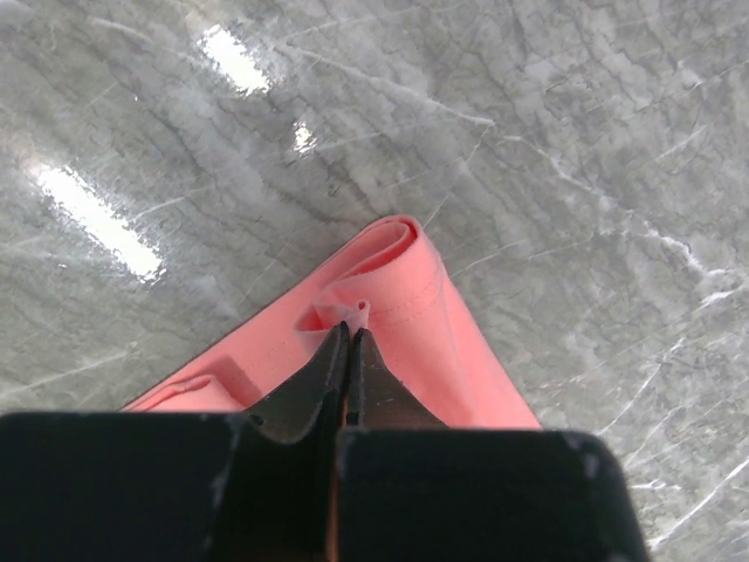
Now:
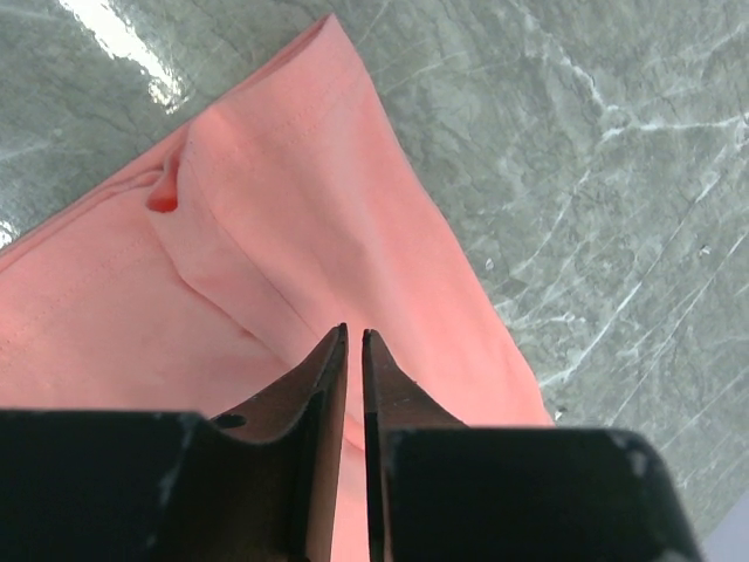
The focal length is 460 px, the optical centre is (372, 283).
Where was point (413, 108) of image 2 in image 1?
[466, 297]
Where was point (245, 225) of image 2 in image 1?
hidden
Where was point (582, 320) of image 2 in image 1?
[676, 487]
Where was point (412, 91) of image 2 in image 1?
[466, 282]
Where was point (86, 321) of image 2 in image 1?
hidden
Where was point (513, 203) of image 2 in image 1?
[583, 375]
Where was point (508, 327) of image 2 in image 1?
hidden
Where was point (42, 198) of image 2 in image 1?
[120, 393]
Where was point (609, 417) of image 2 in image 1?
out of view
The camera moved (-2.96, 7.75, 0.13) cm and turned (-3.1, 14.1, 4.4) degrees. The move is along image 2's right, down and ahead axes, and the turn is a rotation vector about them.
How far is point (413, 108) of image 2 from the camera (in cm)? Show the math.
In image 1: (466, 297)
Lens distortion: small
With the camera's turn undone = (466, 297) rotated by (3.1, -14.1, -4.4) degrees = (351, 269)
Shift in y = 269 - 108 = 161 px
Pixels from centre = 269 - 283 = -14 px
Depth = (focal length * move down - pixels from centre * move ahead) / shift = (460 * 7.75 - (-14) * 0.13) / 161 = (3565 - (-1.82)) / 161 = 3566.82 / 161 = 22.2 cm
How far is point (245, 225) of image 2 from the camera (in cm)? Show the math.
In image 1: hidden, so can't triangulate
Depth ≈ 19.9 cm
